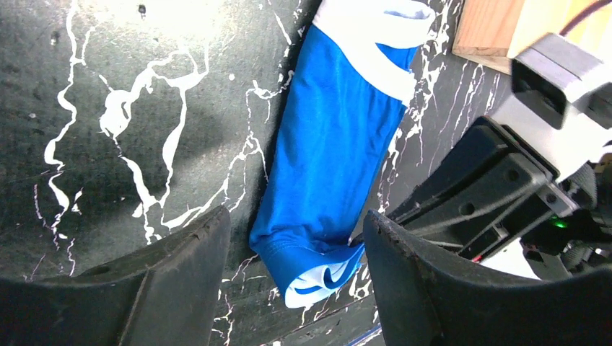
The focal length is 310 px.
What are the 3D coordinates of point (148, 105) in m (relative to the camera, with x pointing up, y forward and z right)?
(0.032, 0.143, -0.070)

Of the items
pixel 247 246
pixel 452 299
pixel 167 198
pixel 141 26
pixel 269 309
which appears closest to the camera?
pixel 452 299

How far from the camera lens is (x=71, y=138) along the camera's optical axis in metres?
0.128

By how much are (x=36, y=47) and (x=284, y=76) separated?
4.49 inches

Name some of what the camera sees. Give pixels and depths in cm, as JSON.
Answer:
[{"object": "glossy marbled table", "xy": [93, 180], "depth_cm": 13.8}]

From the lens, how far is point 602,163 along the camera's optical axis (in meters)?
0.218

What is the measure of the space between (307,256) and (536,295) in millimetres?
153

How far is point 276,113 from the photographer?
0.190m

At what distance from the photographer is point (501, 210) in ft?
0.651

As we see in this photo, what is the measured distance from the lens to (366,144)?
0.744ft

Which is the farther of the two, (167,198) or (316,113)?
(316,113)

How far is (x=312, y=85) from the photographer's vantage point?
18.2 centimetres

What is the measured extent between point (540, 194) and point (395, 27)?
0.446 feet

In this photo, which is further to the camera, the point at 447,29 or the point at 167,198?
the point at 447,29

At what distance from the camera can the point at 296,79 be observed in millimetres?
182

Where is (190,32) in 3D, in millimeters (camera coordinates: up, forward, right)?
(67, 144, -51)

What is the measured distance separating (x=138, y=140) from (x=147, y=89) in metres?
0.024

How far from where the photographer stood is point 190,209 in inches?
6.86
